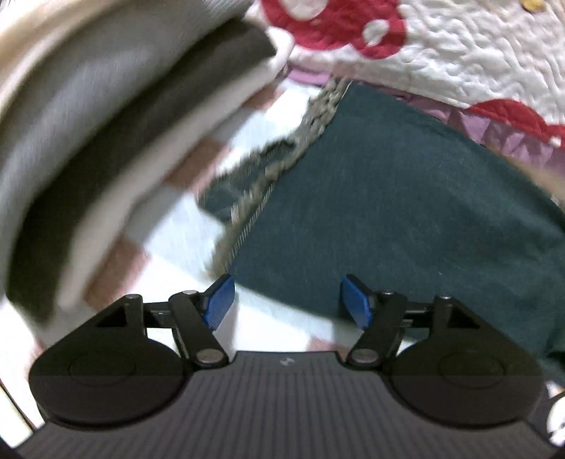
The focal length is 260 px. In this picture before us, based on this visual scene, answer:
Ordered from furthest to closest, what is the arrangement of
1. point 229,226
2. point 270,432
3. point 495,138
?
point 495,138 → point 229,226 → point 270,432

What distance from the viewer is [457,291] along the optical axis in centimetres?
19.6

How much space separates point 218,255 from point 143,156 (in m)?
0.099

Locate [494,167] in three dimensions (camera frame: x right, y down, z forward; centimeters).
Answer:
(26.2, -7.0, 25.6)

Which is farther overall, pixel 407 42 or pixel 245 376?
pixel 407 42

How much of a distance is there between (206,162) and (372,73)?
23.9cm

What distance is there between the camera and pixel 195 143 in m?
0.244

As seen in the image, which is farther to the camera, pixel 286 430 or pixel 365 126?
pixel 365 126

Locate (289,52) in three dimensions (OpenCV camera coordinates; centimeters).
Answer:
(0.2, -23.5, 31.4)

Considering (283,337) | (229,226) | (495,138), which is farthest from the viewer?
(495,138)

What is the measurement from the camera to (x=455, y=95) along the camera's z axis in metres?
0.261

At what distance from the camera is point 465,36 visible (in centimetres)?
19.5

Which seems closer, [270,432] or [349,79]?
[270,432]

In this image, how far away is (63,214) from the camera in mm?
130

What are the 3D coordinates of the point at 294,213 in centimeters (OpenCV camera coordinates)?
(0.6, -0.9, 22.2)

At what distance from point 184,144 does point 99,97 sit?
11.3 centimetres

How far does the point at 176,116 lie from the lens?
0.193 m

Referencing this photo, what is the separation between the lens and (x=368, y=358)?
6.1 centimetres

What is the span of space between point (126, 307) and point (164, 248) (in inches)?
5.29

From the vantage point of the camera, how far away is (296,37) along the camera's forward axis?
0.302 meters

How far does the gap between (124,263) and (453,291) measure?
288mm

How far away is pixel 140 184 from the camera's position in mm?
194

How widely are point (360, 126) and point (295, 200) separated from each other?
0.121 metres
